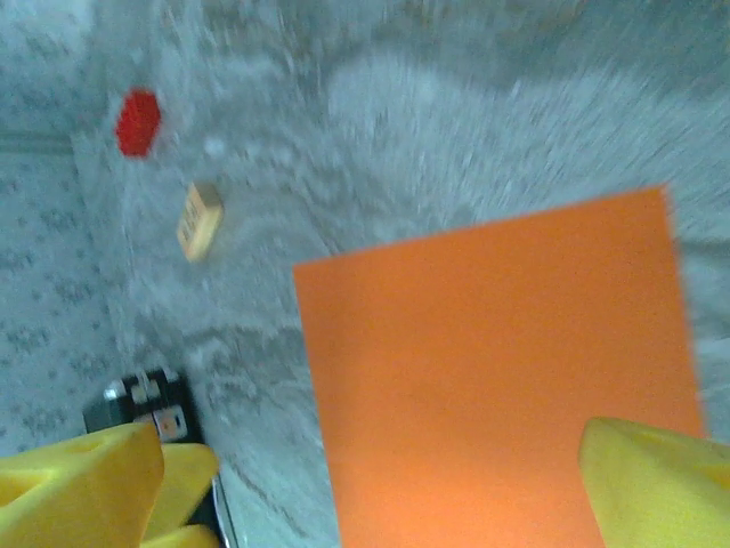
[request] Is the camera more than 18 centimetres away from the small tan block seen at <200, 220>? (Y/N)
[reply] Y
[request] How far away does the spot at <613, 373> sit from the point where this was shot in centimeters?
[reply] 14.1
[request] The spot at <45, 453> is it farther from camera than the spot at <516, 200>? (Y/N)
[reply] N
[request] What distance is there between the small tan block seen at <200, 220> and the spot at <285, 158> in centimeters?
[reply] 10.5
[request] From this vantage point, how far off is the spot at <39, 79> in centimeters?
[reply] 56.2
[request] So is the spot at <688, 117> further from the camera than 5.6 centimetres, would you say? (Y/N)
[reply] Y
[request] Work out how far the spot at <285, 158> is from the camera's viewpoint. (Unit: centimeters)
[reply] 25.9
